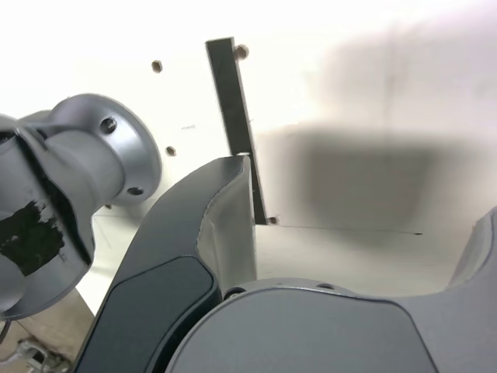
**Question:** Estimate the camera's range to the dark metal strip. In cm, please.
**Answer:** 20.2 cm

